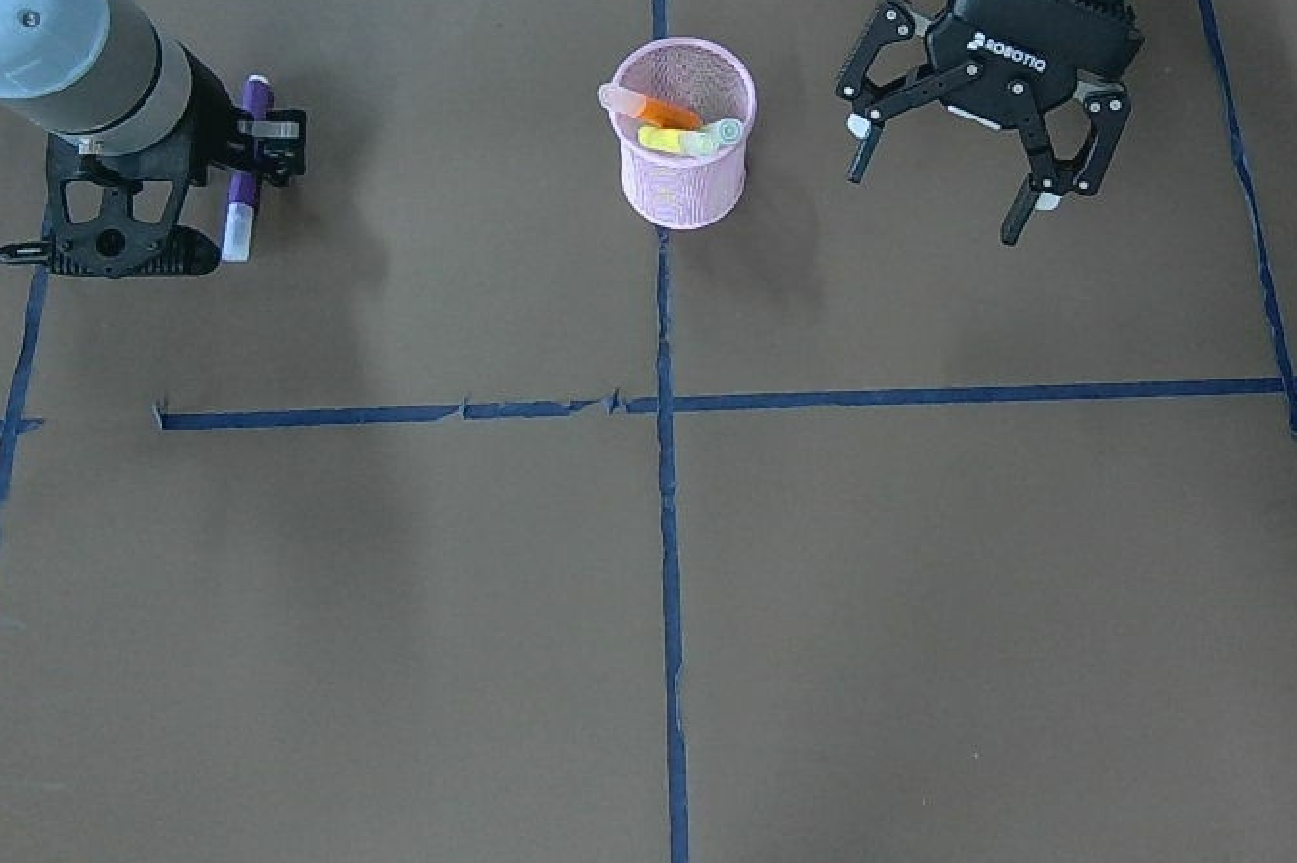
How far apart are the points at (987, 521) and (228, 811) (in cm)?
46.1
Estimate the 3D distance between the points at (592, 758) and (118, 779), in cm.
26.0
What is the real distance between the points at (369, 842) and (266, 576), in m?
0.16
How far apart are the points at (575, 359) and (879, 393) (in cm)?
19.5
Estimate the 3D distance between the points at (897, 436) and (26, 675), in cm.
52.4
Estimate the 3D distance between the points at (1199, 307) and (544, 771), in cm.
50.3
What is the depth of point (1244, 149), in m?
0.93
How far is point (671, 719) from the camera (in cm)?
75.9
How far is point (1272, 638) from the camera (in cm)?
79.1
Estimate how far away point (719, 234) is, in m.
0.88
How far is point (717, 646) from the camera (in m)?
0.78
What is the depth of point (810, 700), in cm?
76.8
